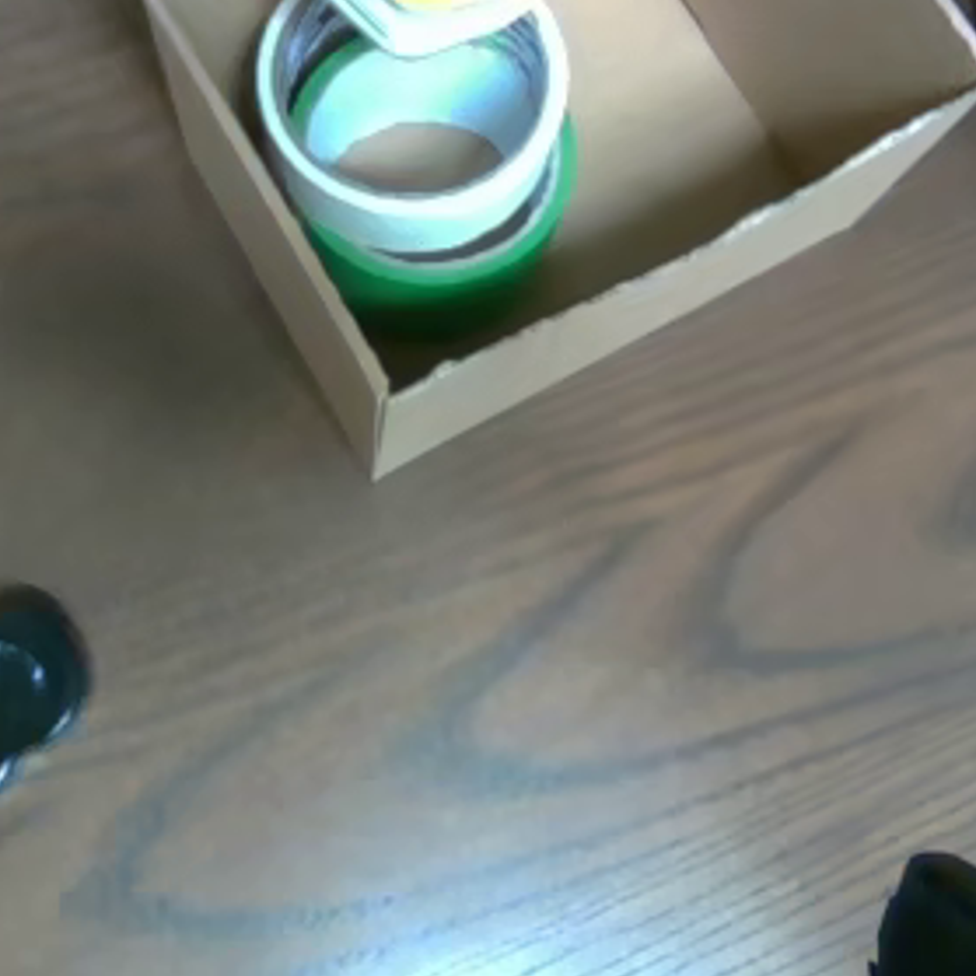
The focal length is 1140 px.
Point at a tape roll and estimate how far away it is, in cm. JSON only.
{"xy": [484, 89], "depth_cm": 36.3}
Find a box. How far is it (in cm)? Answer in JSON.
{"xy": [785, 64], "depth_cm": 37.5}
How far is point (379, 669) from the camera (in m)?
0.37
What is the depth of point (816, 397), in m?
0.38
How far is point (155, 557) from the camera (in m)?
0.38
